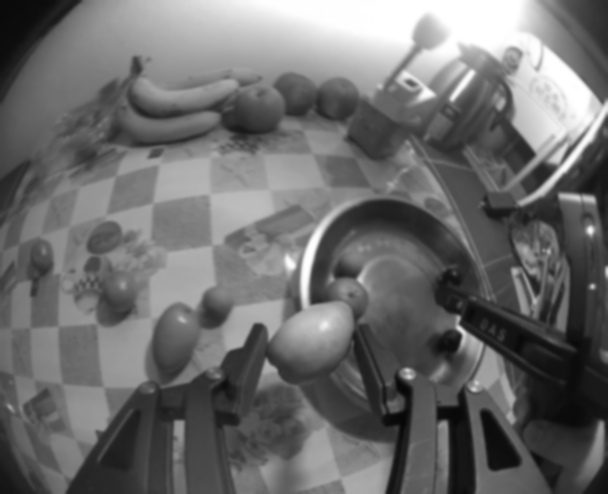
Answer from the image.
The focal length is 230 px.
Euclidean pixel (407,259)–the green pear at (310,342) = 199 millimetres
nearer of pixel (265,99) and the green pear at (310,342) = the green pear at (310,342)
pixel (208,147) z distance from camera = 253 millimetres
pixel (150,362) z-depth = 156 millimetres
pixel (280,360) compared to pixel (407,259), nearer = pixel (280,360)
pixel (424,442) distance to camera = 43 millimetres
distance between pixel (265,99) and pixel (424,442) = 340 millimetres
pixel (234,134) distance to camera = 274 millimetres
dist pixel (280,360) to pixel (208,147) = 276 millimetres
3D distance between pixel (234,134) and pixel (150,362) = 293 millimetres
